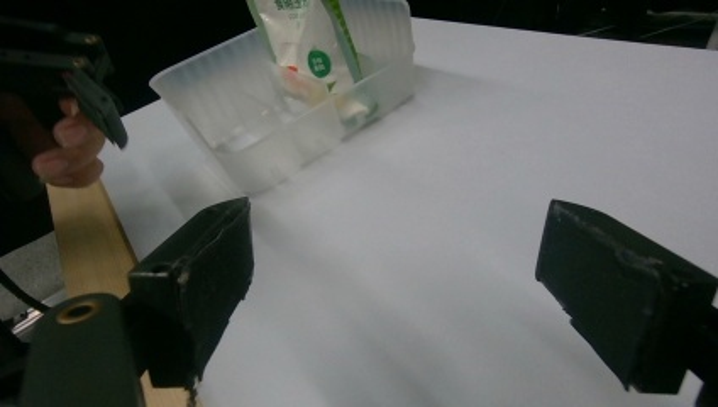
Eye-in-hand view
Question: Along the viewing direction, how far away is pixel (x=478, y=206) in cm?
Answer: 26.8

Question: Measure how far pixel (x=210, y=328) and pixel (x=478, y=206) are from each other. (in cm)
Answer: 22.9

Question: Estimate how far from the lens pixel (x=376, y=263) is. (in cm)
Answer: 25.1

